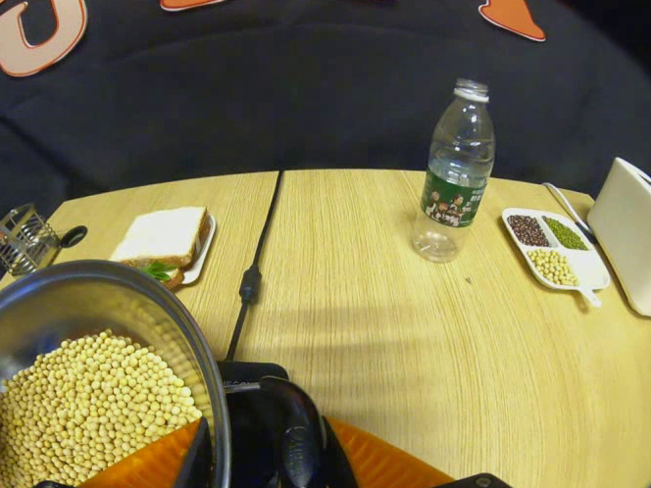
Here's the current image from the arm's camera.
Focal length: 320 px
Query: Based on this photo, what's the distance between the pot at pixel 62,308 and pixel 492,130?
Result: 38.9 centimetres.
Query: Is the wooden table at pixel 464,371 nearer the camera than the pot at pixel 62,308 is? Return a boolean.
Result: False
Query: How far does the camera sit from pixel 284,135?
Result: 57.1 centimetres.
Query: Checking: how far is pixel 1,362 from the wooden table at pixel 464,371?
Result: 38.6 centimetres.
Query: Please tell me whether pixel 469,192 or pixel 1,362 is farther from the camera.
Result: Pixel 469,192.
